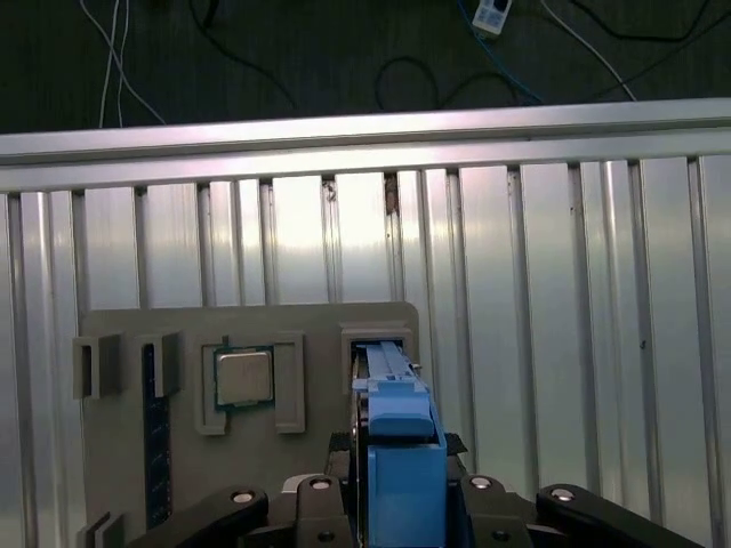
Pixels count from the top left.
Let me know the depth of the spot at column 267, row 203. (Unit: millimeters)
295 millimeters

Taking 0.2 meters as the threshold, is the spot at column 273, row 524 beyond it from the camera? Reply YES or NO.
NO

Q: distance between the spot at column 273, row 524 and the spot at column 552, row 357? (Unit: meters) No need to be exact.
0.24 meters

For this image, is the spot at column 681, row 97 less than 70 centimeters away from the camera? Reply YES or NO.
NO

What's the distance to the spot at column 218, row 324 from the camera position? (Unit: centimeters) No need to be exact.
28 centimeters

